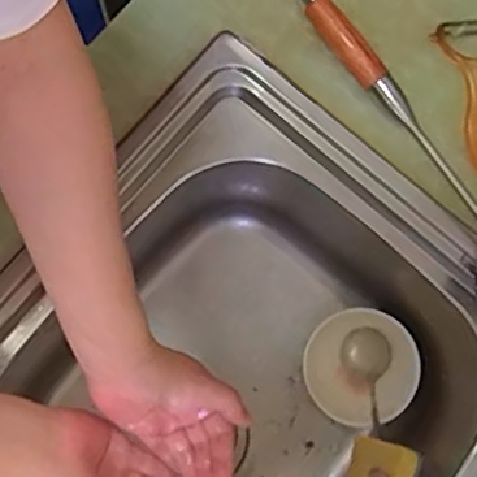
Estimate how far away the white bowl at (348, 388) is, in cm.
75.3
